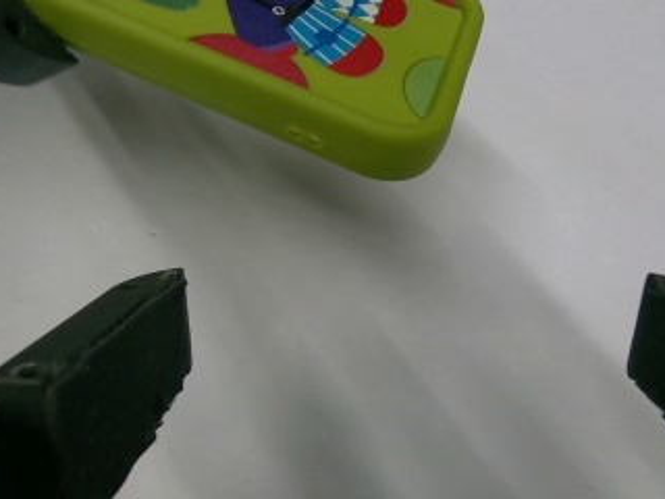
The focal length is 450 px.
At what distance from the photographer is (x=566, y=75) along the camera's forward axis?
0.703 feet

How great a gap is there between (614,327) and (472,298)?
0.166ft

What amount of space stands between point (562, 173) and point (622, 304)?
5.9 cm

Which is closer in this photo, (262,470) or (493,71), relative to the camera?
(262,470)

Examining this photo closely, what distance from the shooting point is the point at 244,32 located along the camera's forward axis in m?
0.10

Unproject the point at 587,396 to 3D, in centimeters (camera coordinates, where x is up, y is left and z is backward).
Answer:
(-4.7, -8.1, -13.8)

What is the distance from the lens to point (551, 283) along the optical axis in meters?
0.16

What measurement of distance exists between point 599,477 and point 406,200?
0.11 meters

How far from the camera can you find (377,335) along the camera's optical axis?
14.6 centimetres

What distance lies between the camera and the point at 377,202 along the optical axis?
17.1cm

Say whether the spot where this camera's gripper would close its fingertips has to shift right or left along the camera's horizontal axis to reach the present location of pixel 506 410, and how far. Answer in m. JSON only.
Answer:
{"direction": "right", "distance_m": 0.037}

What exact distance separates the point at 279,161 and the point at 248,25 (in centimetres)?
7.4

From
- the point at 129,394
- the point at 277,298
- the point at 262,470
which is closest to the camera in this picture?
the point at 129,394

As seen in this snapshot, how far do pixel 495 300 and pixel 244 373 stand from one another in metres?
0.09

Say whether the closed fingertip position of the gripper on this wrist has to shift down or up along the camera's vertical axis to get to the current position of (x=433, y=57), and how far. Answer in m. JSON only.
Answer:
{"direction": "up", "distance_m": 0.054}

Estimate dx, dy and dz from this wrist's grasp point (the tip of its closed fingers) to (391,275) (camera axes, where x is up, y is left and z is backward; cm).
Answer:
(-0.3, -0.4, -4.5)

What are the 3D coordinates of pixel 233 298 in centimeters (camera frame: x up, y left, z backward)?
(-1.6, 3.2, -15.0)

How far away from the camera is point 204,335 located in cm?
14.4

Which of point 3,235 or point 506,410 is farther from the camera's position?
point 3,235

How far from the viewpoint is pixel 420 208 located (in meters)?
0.17

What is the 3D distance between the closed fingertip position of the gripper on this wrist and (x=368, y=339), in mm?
40

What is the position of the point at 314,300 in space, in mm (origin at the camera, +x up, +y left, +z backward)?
(-17, 6, -151)

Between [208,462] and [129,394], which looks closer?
[129,394]

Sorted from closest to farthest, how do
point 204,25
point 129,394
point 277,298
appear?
point 129,394, point 204,25, point 277,298

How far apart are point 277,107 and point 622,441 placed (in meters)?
0.14

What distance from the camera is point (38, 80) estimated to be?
114 mm

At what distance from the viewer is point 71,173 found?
6.77 inches
